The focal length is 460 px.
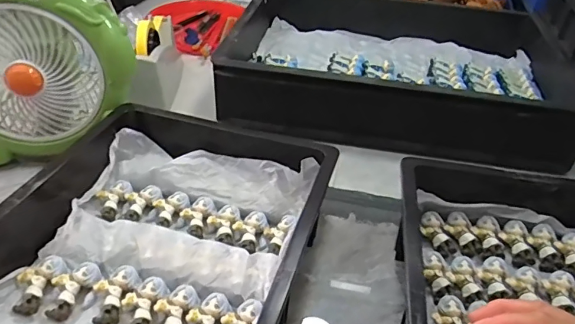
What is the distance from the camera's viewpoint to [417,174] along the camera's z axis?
570mm

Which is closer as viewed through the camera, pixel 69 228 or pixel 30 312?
pixel 30 312

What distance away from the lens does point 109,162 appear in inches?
24.30

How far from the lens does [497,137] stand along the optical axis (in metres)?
0.654

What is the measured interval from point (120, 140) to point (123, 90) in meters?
0.069

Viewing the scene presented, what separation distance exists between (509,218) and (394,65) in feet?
1.254

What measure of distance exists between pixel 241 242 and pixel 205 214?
0.066m

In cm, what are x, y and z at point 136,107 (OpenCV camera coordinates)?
(-20.4, -7.4, 63.8)

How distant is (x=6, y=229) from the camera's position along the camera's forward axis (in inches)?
21.08

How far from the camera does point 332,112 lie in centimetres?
74.7

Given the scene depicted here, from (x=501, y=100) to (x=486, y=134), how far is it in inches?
2.72

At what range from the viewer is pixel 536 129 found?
609 millimetres

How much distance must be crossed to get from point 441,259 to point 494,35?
1.669ft

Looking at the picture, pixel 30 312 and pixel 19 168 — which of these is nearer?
pixel 30 312

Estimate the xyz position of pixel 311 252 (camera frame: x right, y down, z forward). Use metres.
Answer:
(0.030, 0.111, 0.564)

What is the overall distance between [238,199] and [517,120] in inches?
15.32

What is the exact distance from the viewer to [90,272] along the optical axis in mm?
498

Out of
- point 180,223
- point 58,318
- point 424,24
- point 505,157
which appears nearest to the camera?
point 58,318

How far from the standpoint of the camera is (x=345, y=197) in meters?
0.657

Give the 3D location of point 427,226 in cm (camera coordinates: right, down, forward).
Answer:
(17.4, 8.0, 56.8)

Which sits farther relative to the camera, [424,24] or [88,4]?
[424,24]

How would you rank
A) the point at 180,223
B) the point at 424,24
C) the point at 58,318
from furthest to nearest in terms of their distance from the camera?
1. the point at 424,24
2. the point at 180,223
3. the point at 58,318

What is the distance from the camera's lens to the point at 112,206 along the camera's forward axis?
22.88 inches
